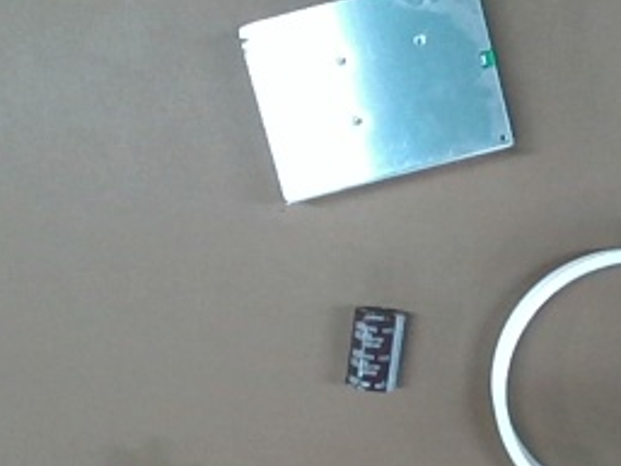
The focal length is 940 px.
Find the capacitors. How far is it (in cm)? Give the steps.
Pixel: (380, 348)
Endpoints: (370, 392), (382, 308)
Apparent size = √((382 − 370)² + (392 − 308)²) = 85 px
Real size ≈ 4.9 cm
Distance = focal length × real size ÷ apparent size = 940 × 4.9 ÷ 85 = 54.2 cm
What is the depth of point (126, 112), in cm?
55.2
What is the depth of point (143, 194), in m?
0.559
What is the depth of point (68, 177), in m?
0.558
